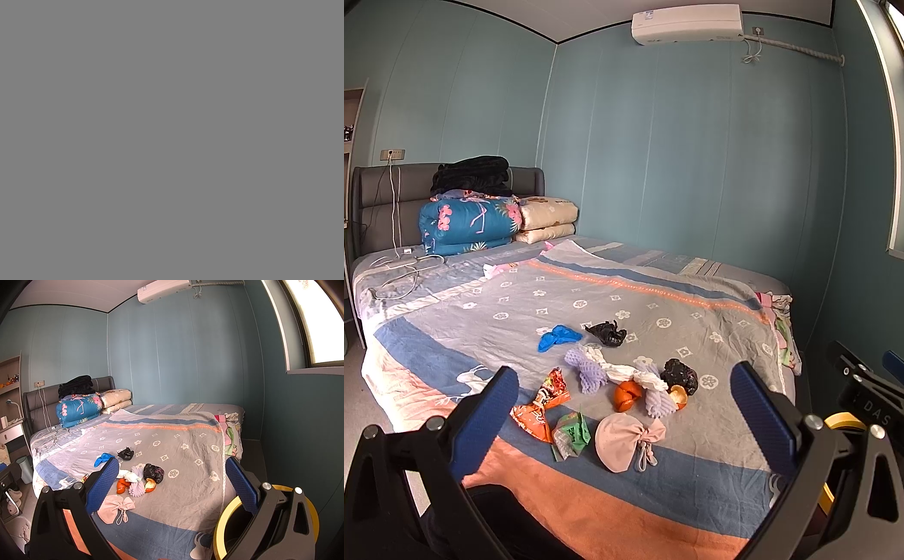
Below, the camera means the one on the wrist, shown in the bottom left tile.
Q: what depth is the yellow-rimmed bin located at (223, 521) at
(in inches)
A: roughly 7.8 inches
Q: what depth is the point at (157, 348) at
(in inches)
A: roughly 71.6 inches
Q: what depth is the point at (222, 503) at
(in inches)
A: roughly 12.5 inches
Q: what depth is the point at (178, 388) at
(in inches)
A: roughly 73.5 inches
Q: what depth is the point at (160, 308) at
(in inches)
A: roughly 61.4 inches
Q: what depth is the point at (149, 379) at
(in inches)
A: roughly 80.8 inches
